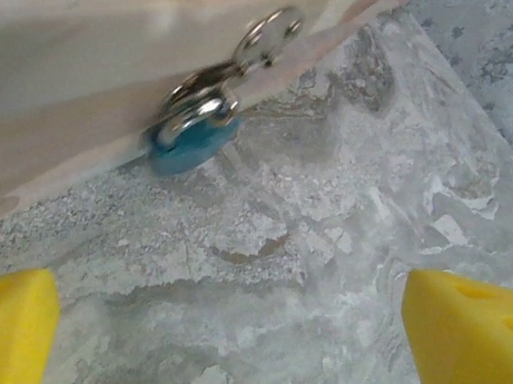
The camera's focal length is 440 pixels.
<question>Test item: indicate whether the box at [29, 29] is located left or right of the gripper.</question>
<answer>left</answer>
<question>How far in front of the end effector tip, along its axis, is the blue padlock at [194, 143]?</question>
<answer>1.4 in</answer>
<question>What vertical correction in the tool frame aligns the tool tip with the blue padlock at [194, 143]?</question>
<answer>up by 0.7 in</answer>
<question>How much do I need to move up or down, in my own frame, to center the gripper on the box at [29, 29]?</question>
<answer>up by 2.4 in</answer>
